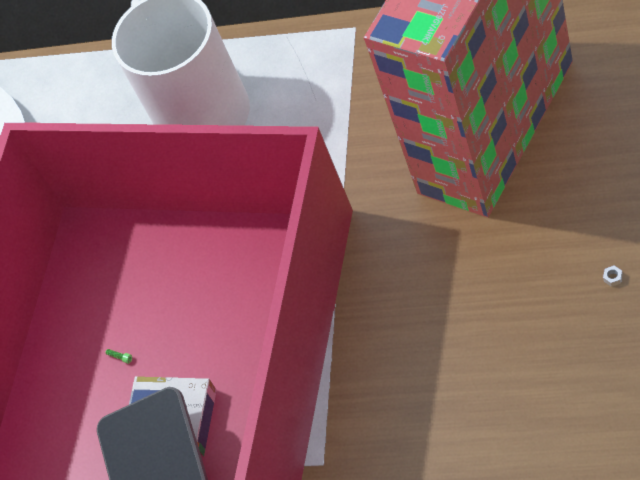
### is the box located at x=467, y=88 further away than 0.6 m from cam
yes

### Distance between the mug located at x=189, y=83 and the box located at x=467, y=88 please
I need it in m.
about 0.25 m

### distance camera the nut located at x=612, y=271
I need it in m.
about 1.20 m

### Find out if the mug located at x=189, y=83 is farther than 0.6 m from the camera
yes

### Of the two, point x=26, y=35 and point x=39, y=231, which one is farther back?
point x=26, y=35

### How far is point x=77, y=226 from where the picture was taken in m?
about 1.34 m

